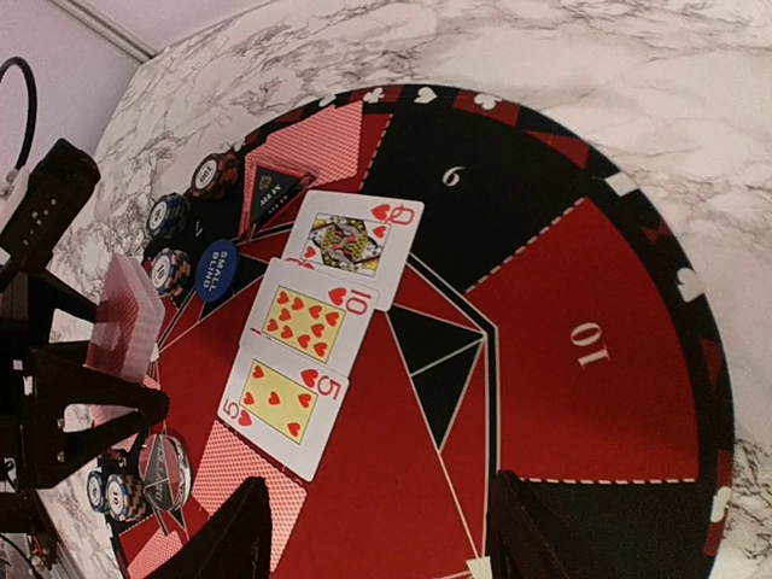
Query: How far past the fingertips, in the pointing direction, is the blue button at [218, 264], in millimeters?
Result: 207 millimeters
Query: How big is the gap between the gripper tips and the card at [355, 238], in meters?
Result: 0.167 meters
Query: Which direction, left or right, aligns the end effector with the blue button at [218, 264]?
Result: left
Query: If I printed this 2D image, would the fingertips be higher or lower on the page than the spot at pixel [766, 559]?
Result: higher
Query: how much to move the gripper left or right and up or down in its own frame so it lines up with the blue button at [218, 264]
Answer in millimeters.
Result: left: 115 millimeters, then down: 25 millimeters
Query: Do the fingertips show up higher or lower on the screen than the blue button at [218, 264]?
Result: lower
